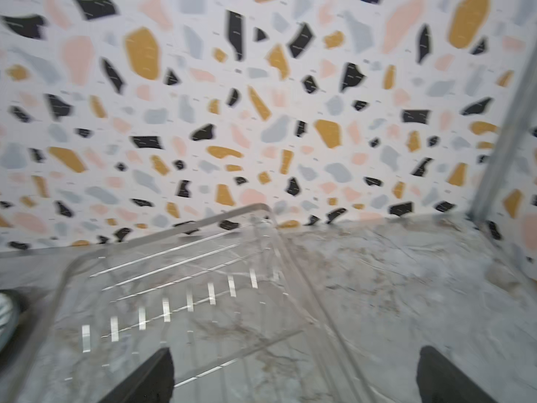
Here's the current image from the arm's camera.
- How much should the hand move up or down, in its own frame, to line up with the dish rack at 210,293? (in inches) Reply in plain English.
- Move 8.6 inches down.
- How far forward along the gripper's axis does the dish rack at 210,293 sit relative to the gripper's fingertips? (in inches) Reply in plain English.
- 10.8 inches ahead.
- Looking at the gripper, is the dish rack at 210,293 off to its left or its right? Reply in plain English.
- The dish rack at 210,293? left.
